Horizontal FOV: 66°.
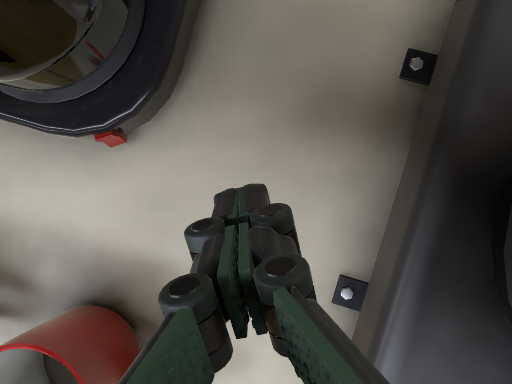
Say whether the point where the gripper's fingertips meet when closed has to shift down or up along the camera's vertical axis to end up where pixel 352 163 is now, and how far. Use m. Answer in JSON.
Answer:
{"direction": "up", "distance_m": 0.036}

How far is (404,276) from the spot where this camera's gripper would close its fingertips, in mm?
104

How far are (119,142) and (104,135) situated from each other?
0.018m

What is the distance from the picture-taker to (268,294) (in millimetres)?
104

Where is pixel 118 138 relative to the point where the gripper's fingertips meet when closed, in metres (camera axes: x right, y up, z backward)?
(-0.094, 0.053, -0.111)

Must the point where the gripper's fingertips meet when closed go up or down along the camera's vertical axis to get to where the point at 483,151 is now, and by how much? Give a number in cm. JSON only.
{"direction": "up", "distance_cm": 3.6}

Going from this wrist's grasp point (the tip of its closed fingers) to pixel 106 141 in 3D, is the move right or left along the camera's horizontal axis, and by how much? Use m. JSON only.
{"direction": "left", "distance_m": 0.102}

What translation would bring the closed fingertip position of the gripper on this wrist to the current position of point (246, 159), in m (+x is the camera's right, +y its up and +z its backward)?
(-0.002, 0.039, -0.120)

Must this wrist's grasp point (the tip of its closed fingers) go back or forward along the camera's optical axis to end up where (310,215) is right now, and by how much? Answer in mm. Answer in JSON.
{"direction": "forward", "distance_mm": 117}

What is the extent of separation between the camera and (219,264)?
0.120 metres

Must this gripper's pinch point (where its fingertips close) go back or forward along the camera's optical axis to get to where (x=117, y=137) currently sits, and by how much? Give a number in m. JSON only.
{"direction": "forward", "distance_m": 0.109}

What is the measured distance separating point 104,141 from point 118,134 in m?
0.012

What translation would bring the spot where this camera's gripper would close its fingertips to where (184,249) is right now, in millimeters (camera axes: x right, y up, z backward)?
(-49, -28, -126)

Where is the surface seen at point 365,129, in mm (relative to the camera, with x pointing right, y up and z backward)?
(79, 45, -281)

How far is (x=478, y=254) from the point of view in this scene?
0.209 m

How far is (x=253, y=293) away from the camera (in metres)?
0.116

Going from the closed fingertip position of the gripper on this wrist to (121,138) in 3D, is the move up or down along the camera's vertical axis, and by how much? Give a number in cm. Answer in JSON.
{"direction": "up", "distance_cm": 5.4}

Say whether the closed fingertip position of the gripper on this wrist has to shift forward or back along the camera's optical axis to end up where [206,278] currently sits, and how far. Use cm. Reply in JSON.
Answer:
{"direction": "back", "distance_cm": 5.8}

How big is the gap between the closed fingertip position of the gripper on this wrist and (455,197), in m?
0.119
